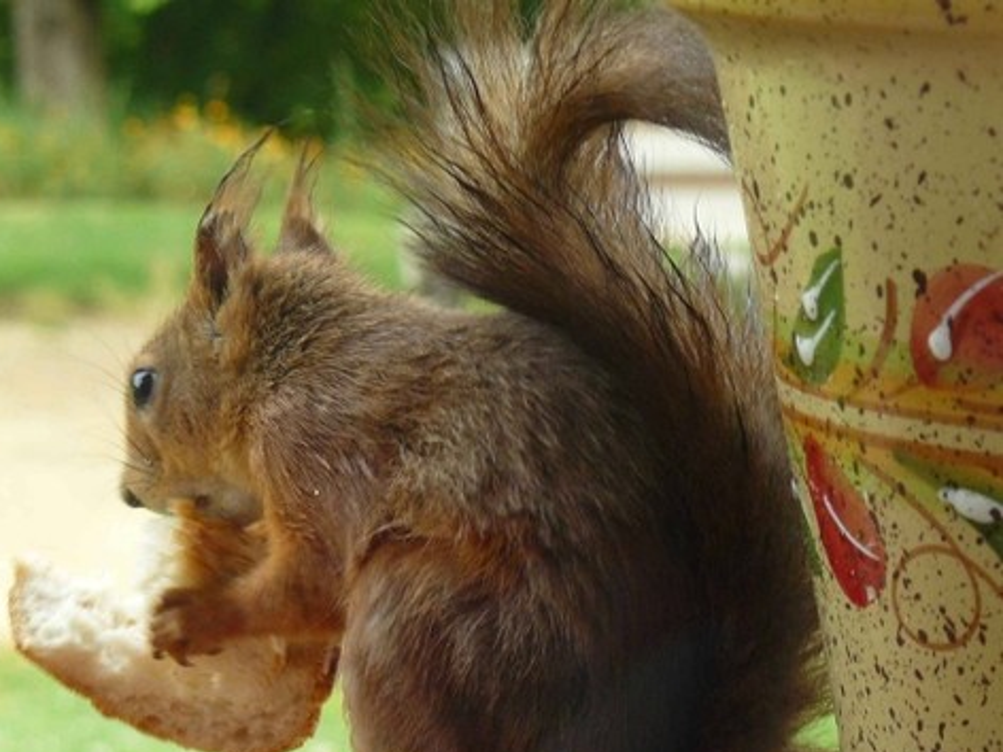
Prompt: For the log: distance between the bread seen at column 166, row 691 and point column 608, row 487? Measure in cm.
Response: 14.5 centimeters

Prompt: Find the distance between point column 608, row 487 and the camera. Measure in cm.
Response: 77.9 centimeters

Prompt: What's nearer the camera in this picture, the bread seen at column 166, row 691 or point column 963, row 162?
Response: Point column 963, row 162

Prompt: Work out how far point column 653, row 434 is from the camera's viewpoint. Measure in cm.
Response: 78.4 centimeters

